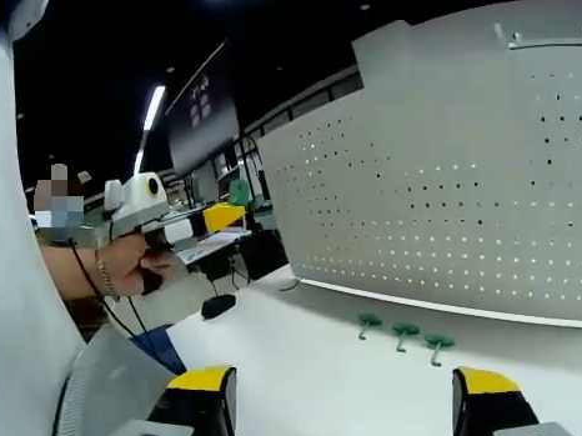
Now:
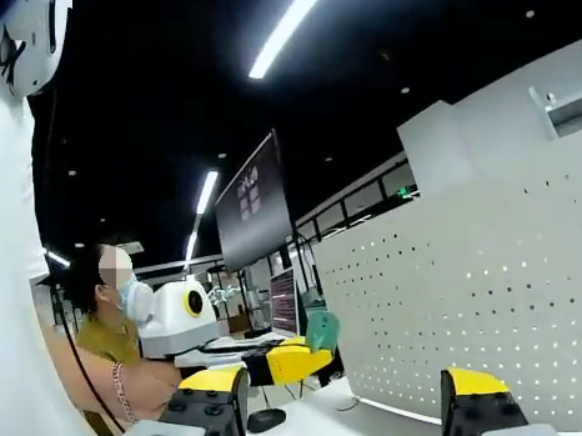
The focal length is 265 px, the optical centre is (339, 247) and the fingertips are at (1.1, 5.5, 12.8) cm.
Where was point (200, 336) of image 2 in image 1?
[157, 211]
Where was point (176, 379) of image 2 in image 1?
[143, 246]
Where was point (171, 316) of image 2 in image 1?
[137, 198]
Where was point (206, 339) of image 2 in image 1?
[161, 213]
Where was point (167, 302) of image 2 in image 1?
[134, 189]
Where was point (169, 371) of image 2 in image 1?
[138, 239]
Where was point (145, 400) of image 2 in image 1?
[120, 268]
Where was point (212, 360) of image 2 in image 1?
[168, 224]
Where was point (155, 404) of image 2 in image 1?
[128, 269]
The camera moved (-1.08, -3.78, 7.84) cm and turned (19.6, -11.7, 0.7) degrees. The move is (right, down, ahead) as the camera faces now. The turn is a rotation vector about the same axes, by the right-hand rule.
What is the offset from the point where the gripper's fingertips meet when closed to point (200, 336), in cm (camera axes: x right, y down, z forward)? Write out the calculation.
Match in image 1: (157, 211)
Lens distortion: too large to triangulate
Depth by eye ≈ 21.3 cm
Right of the camera ≈ -13.0 cm
Down from the camera ≈ 8.3 cm
From the fingertips = (right, down, depth) - fingertips = (-13.0, 8.3, 21.3) - (1.1, 5.5, 12.8) = (-14.1, 2.8, 8.5) cm
Is that point where the fingertips would close? no
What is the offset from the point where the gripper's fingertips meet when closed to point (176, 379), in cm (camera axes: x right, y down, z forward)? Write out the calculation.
Match in image 1: (143, 246)
Lens distortion: too large to triangulate
Depth by eye ≈ 17.4 cm
Right of the camera ≈ -13.9 cm
Down from the camera ≈ 11.2 cm
From the fingertips = (right, down, depth) - fingertips = (-13.9, 11.2, 17.4) - (1.1, 5.5, 12.8) = (-15.0, 5.7, 4.6) cm
Is that point where the fingertips would close? no
